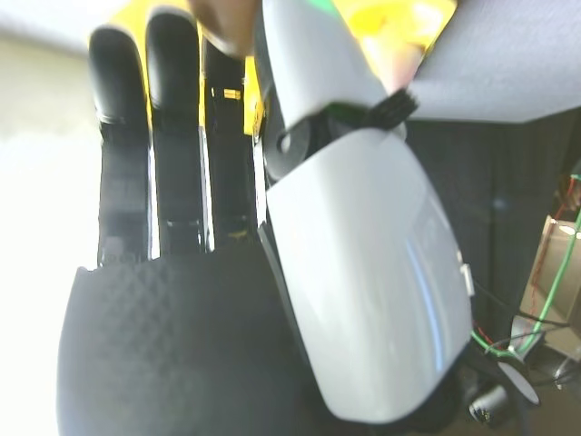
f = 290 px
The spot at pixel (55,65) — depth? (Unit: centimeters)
Approximately 30.6 cm.

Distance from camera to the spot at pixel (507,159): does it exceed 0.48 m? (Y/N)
Y.

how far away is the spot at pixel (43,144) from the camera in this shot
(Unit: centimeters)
Approximately 30.6 cm.

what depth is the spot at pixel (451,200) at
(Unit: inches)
Approximately 31.0 in.

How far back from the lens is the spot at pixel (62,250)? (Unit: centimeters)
Approximately 32.7 cm.

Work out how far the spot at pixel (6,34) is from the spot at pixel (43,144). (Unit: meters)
Approximately 0.110 m.

